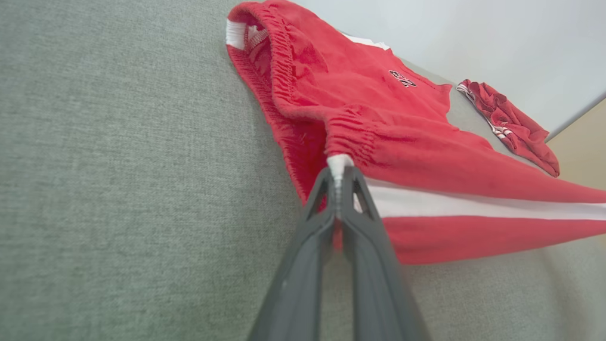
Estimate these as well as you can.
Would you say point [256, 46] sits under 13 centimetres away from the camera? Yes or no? no
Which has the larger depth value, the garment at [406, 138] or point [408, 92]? The farther one is point [408, 92].
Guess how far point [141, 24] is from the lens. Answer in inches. I'd say 7.8 inches.
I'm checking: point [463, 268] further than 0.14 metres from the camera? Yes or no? yes
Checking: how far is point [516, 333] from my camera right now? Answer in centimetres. Close to 19.8 centimetres.
